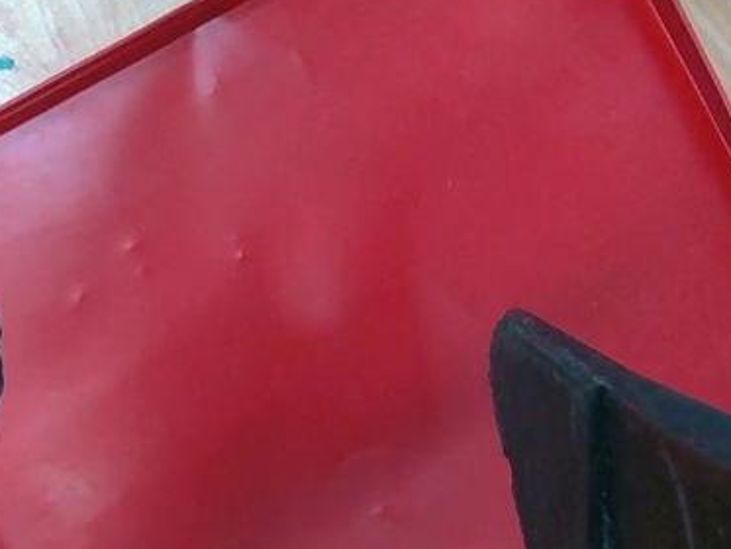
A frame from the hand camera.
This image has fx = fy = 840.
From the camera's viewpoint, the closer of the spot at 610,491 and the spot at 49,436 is the spot at 610,491.
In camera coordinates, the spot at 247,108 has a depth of 230mm.
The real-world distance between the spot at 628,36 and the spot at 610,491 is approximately 181mm.
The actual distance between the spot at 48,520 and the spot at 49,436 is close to 23mm.
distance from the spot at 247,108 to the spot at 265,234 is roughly 35mm
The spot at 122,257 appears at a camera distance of 227mm.
